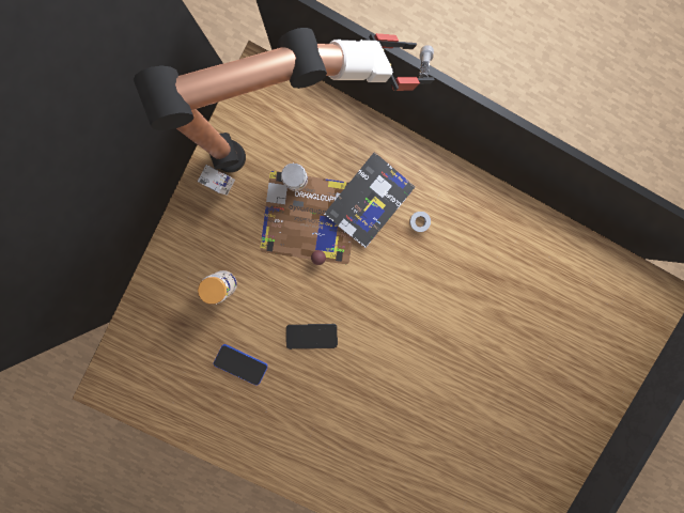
Given the box at (216, 180) and the surface at (232, 50), the farther one from the lens is the surface at (232, 50).
By my estimate, the surface at (244, 238) is 44.5in from the camera.
The surface at (593, 390) has a depth from the camera of 47.6in.
The nearer to the camera, of the jar at (294, 176) and the surface at (413, 119), is the jar at (294, 176).
As the crow flies, the phone at (311, 336) to the box at (216, 180) is 20.1in.
Relative to the camera, the phone at (311, 336) sits at a depth of 45.4in.
